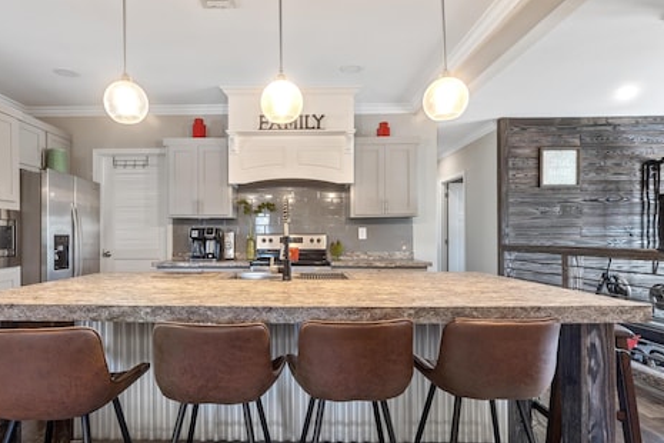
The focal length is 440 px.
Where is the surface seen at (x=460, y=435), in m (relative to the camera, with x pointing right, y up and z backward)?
(0.62, -1.04, -2.19)

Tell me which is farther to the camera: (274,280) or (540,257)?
(540,257)

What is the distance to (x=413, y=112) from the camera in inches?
194

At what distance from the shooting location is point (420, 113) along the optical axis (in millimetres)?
4918

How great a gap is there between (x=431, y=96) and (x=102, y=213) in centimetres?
393

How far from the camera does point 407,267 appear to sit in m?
4.21

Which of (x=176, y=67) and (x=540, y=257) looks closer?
(x=176, y=67)

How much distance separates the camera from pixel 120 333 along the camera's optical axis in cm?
202

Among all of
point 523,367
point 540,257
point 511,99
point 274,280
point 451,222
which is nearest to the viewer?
point 523,367

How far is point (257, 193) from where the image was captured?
4.75m

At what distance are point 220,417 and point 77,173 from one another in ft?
12.4

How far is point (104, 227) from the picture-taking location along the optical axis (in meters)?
4.68

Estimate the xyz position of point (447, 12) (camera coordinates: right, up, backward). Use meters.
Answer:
(0.75, 1.37, -3.04)

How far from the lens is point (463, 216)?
292 inches

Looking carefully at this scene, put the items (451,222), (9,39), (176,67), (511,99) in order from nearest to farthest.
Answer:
(9,39) < (176,67) < (511,99) < (451,222)

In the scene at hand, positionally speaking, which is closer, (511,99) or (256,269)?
(256,269)

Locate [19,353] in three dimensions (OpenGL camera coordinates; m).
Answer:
(-0.99, -0.42, -1.29)

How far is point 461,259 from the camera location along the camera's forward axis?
7554 mm

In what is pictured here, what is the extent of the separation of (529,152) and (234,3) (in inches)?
166

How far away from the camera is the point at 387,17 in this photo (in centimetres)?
306

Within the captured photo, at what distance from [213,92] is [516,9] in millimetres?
2792

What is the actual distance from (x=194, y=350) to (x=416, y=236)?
3.77m

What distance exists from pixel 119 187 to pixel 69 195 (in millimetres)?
758
